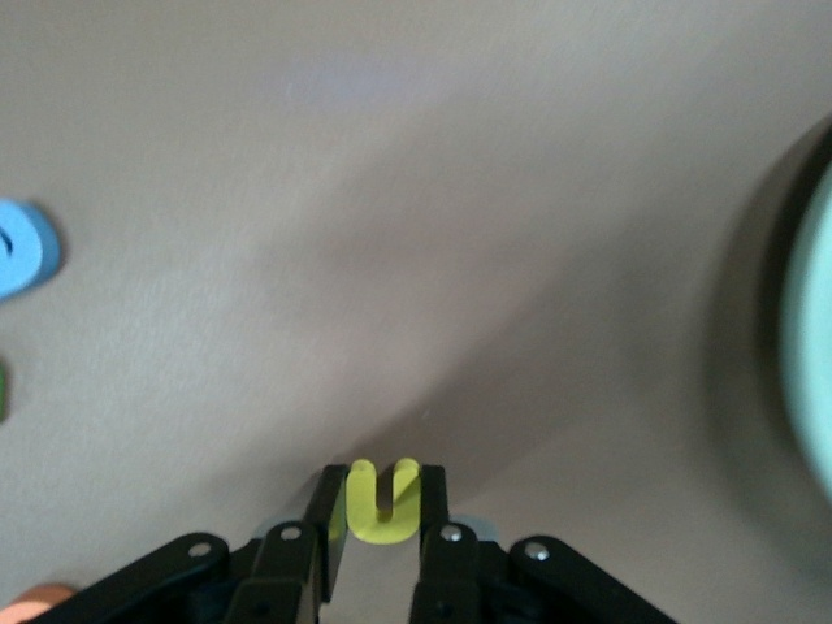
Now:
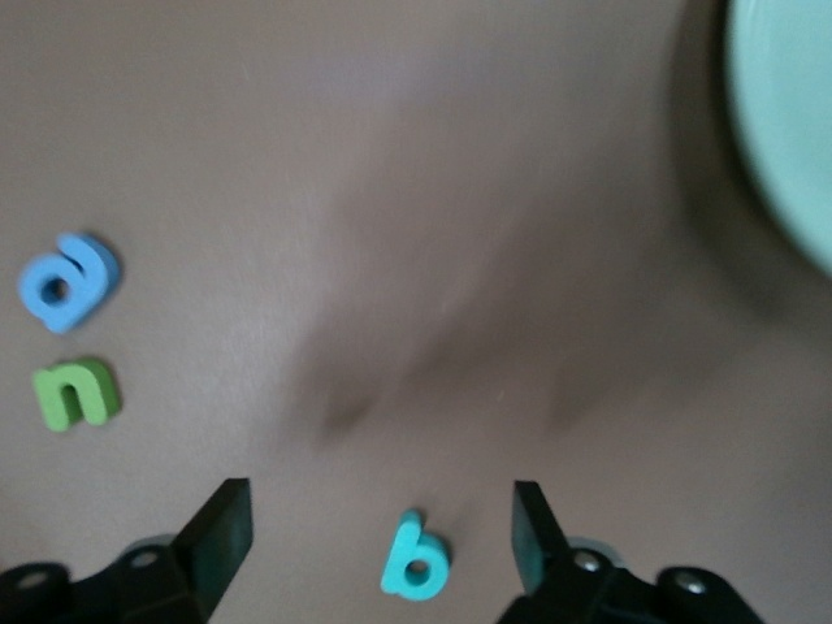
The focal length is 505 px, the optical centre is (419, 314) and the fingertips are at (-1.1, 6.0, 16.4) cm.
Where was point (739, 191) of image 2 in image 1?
[762, 379]
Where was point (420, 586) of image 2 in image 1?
out of view
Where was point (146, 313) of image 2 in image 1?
[75, 319]
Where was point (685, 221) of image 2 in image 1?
[700, 395]
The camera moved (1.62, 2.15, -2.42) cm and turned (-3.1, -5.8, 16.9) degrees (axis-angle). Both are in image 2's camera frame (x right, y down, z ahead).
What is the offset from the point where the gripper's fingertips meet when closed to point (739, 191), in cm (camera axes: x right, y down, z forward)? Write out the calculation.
In image 1: (762, 379)
Lens distortion: small
Without the rotation = (762, 379) rotated by (3.1, 5.8, -16.9) degrees = (842, 237)
Disparity in x = 842 − 739 = 103 px
Pixels from centre = 842 − 419 = 423 px
Depth = (focal length × move right − pixels from centre × move ahead) ÷ disparity = (505 × 1.62 − 423 × (-2.42)) ÷ 103 = (818.1 − (-1023.66)) ÷ 103 = 1841.76 ÷ 103 = 17.9 cm
Right of the camera ≈ 11.5 cm
Down from the camera ≈ -4.4 cm
Offset = (right, down, depth) − fingertips = (11.5, -4.4, 17.9) − (-1.1, 6.0, 16.4) = (12.6, -10.4, 1.5) cm
Between the fingers? no
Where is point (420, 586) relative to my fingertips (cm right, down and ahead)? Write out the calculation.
In image 1: out of view, so can't triangulate
Depth ≈ 19.6 cm
Right of the camera ≈ 0.1 cm
Down from the camera ≈ 10.7 cm
Offset = (right, down, depth) − fingertips = (0.1, 10.7, 19.6) − (-1.1, 6.0, 16.4) = (1.2, 4.7, 3.2) cm
Between the fingers? no
